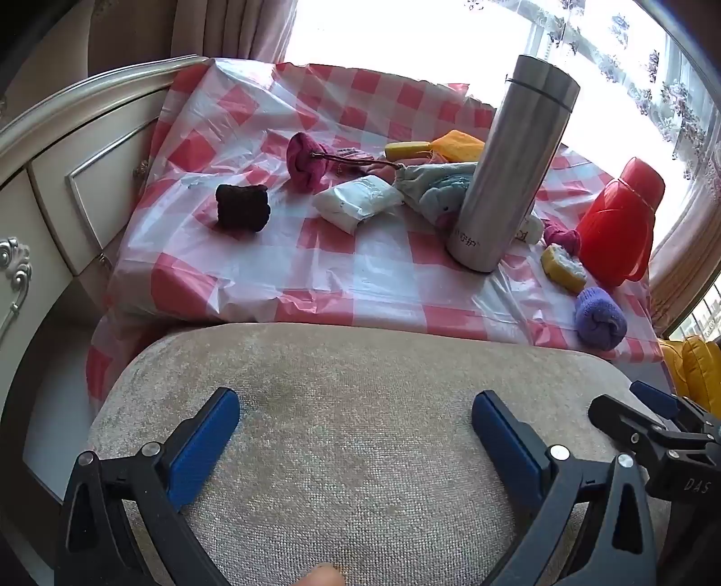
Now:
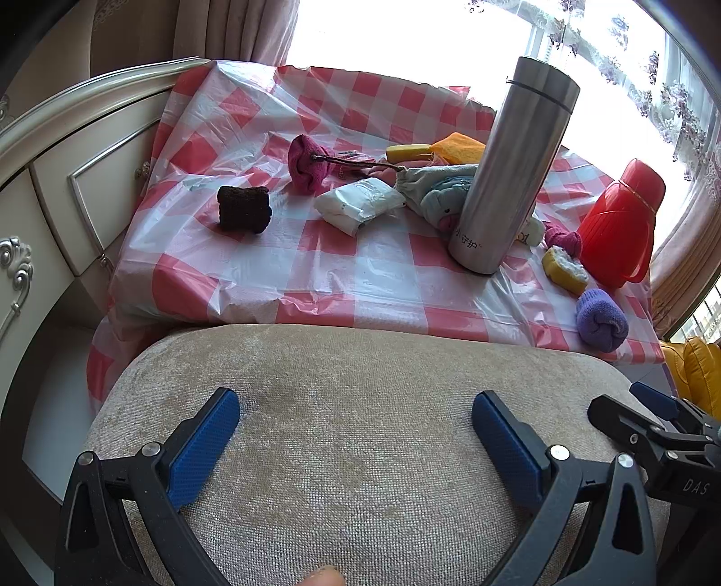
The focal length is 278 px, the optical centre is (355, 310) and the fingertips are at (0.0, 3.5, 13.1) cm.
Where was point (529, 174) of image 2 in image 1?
[528, 172]
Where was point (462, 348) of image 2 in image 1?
[461, 346]
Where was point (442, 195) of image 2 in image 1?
[441, 193]
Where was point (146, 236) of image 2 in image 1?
[145, 235]
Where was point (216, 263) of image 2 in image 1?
[215, 262]
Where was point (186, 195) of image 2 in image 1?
[185, 194]
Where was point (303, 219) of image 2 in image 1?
[301, 217]
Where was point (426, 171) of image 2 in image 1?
[425, 169]
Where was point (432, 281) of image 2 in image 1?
[431, 279]
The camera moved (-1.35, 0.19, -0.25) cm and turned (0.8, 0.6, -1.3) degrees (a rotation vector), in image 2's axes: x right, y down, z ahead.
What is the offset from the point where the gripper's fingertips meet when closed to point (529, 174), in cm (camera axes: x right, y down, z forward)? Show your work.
Match in image 1: (528, 172)
Lens distortion: too large to triangulate
Estimated depth ≈ 17.6 cm
Right of the camera ≈ 14.3 cm
Down from the camera ≈ -11.3 cm
Offset = (right, down, depth) − fingertips = (14.3, -11.3, 17.6) − (0.0, 3.5, 13.1) = (14.3, -14.8, 4.5) cm
Is that point where the fingertips would close? no
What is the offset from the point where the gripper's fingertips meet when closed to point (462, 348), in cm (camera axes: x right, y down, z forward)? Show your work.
Match in image 1: (461, 346)
Lens distortion: too large to triangulate
Estimated depth ≈ 15.7 cm
Right of the camera ≈ 6.4 cm
Down from the camera ≈ 2.2 cm
Offset = (right, down, depth) − fingertips = (6.4, 2.2, 15.7) − (0.0, 3.5, 13.1) = (6.4, -1.3, 2.6) cm
Is that point where the fingertips would close? no
